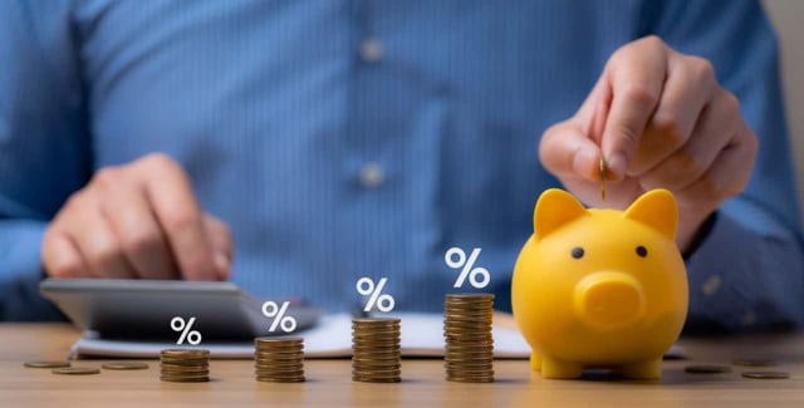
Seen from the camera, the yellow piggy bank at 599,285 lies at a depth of 69 cm.
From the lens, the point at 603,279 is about 70 cm away.
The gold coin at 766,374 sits 75 cm from the camera.
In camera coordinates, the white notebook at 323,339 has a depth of 88 cm.
